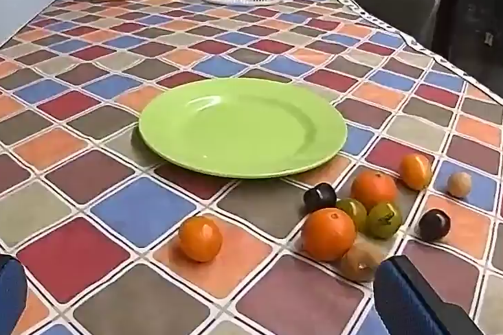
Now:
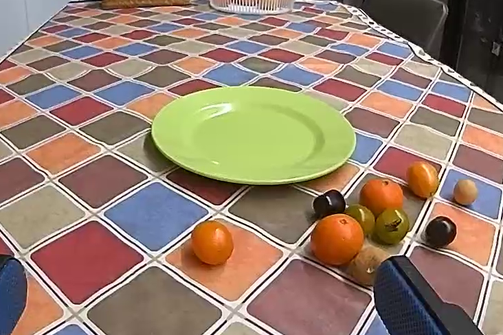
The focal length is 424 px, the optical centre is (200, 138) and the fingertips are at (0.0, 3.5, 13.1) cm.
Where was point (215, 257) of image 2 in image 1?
[204, 253]
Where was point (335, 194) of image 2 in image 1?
[326, 187]
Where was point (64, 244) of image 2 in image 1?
[50, 242]
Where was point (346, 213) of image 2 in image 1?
[337, 206]
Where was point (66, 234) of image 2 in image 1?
[52, 231]
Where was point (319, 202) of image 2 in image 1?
[310, 196]
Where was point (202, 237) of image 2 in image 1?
[190, 233]
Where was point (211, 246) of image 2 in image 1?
[199, 242]
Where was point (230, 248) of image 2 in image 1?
[219, 244]
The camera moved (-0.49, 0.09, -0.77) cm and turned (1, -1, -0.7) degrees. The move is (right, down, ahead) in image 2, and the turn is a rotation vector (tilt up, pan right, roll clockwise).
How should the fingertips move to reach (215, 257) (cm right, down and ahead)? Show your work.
Same point in image 1: (204, 253)
Lens distortion: small
Without the rotation = (204, 253) rotated by (-1, 1, 0.7) degrees = (210, 261)
Parallax in x = 210 - 215 = -5 px, too small to triangulate
Estimated depth ≈ 29.4 cm
Right of the camera ≈ 1.1 cm
Down from the camera ≈ 8.5 cm
Offset = (right, down, depth) - fingertips = (1.1, 8.5, 29.4) - (0.0, 3.5, 13.1) = (1.1, 5.0, 16.3) cm
Is that point where the fingertips would close? no
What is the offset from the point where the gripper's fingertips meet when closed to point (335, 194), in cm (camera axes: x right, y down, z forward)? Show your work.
Same point in image 1: (326, 187)
Lens distortion: small
Without the rotation = (326, 187) rotated by (-1, 1, 0.7) degrees = (334, 196)
Parallax in y = 196 - 194 = 2 px, too small to triangulate
Estimated depth ≈ 34.4 cm
Right of the camera ≈ 11.4 cm
Down from the camera ≈ 4.7 cm
Offset = (right, down, depth) - fingertips = (11.4, 4.7, 34.4) - (0.0, 3.5, 13.1) = (11.4, 1.2, 21.3) cm
Is that point where the fingertips would close? no
